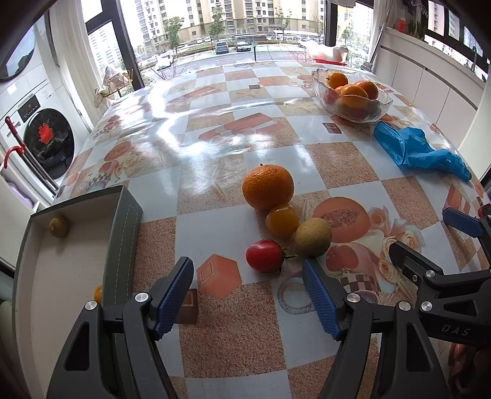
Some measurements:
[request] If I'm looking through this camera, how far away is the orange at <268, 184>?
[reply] 12.5 cm from the camera.
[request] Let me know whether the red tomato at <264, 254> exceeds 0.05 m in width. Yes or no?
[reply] No.
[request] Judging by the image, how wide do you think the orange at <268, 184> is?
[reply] My estimate is 3.6 cm.
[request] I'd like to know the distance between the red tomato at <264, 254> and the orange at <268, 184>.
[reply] About 4.5 cm.
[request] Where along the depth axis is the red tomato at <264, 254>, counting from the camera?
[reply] Roughly 11.1 cm from the viewpoint.
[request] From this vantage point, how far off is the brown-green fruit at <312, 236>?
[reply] Maybe 11.3 cm.
